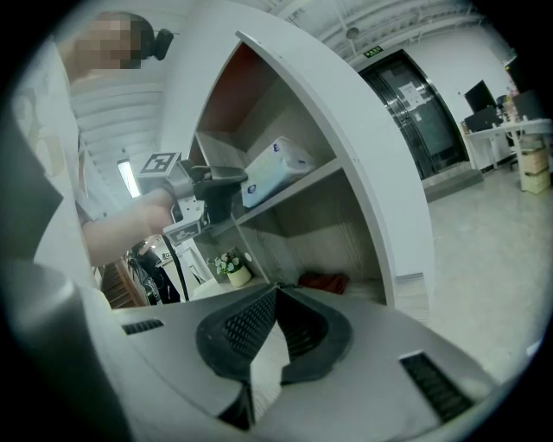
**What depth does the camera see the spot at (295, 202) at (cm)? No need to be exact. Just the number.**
34

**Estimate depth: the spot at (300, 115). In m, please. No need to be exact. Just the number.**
0.24

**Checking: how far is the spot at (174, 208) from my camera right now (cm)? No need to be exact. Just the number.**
17

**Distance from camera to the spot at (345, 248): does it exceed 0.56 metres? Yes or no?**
No.

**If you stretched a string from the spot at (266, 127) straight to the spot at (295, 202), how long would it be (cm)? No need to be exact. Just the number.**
22

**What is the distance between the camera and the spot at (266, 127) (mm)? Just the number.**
308

